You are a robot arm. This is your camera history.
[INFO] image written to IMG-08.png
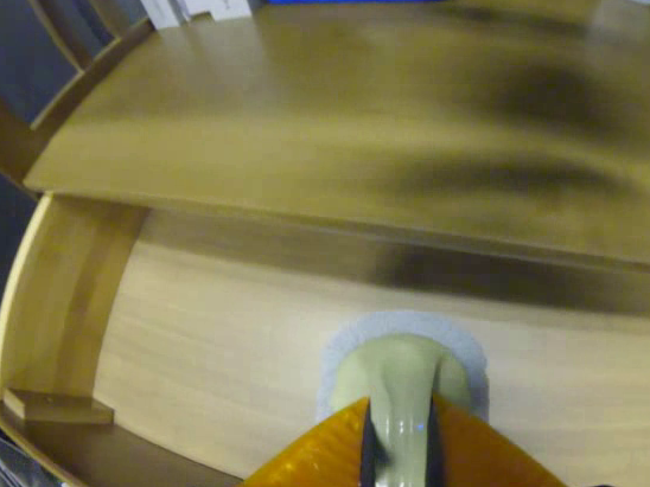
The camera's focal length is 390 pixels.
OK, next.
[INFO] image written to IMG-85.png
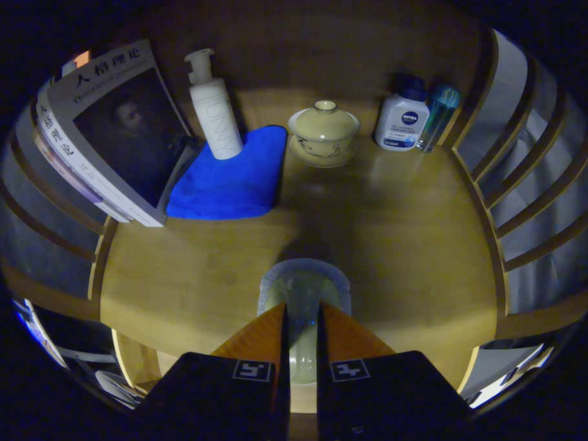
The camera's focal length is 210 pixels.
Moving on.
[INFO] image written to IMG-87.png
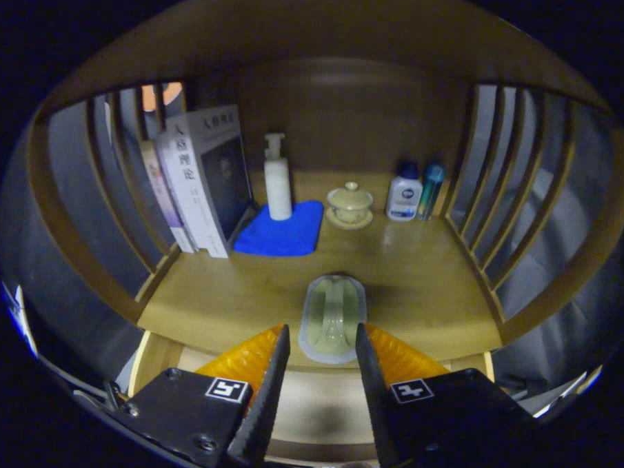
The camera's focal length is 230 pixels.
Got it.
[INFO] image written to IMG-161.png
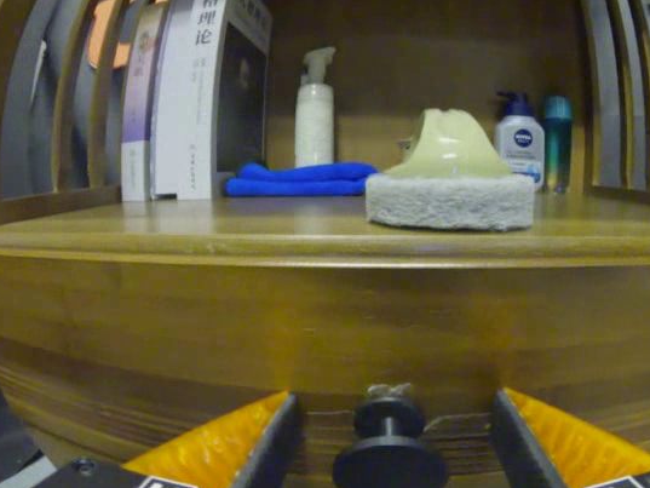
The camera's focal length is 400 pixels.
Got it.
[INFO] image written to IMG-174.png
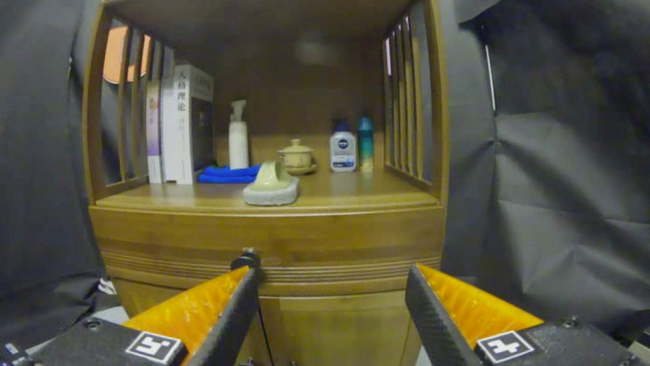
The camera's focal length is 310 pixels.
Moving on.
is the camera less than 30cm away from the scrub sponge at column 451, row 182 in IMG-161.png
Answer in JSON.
{"value": true}
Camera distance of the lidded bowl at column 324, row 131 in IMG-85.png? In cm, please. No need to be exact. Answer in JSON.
{"value_cm": 22}
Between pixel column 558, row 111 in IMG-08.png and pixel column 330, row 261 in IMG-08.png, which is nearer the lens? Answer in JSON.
{"value": "pixel column 558, row 111 in IMG-08.png"}
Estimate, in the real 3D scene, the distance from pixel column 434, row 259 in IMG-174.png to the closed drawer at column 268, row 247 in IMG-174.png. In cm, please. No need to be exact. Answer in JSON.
{"value_cm": 23}
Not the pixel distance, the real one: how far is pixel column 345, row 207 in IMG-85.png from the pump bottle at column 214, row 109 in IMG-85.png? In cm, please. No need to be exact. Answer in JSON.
{"value_cm": 21}
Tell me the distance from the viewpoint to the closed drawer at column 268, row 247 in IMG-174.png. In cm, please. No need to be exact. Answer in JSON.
{"value_cm": 40}
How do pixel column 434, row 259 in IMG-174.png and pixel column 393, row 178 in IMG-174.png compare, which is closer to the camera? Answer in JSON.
{"value": "pixel column 434, row 259 in IMG-174.png"}
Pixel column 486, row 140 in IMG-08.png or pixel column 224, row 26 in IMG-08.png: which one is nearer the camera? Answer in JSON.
{"value": "pixel column 486, row 140 in IMG-08.png"}
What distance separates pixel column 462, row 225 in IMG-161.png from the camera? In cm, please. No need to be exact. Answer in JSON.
{"value_cm": 14}
